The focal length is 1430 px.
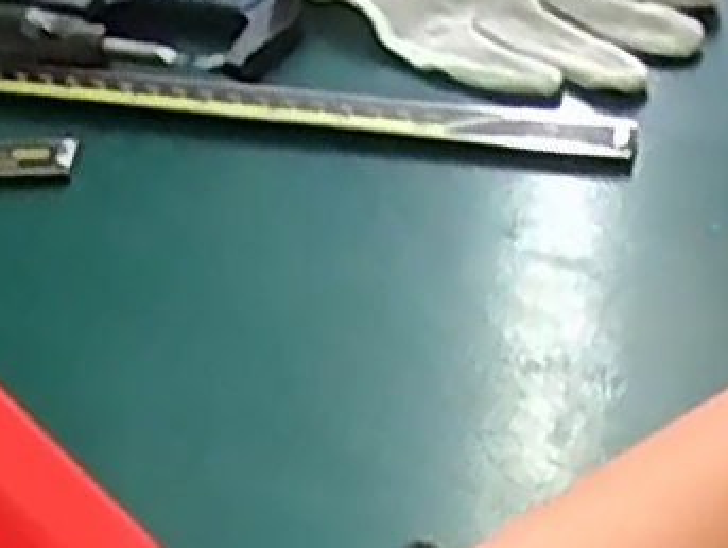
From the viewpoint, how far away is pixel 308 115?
47.2 cm

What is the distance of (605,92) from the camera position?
46.9cm

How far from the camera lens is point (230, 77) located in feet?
1.59

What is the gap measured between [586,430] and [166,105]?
193 mm

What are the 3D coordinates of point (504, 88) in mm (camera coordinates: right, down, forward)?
(47, -63, 478)

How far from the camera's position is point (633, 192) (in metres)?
0.44

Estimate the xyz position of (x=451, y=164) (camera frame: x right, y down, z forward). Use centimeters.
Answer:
(2.8, -3.5, 45.3)

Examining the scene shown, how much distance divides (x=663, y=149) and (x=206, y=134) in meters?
0.15

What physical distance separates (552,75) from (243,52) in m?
0.11

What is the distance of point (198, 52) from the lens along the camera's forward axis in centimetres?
50.3

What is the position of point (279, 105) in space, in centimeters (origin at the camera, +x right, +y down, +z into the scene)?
(-2.8, -5.6, 47.5)

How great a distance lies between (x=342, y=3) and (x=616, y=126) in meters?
0.11

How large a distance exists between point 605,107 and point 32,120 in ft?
0.64

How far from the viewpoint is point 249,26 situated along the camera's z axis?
49.9 cm

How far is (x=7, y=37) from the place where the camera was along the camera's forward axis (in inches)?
19.70

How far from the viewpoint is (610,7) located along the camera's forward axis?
489 mm

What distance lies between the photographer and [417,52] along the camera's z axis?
49.2 cm
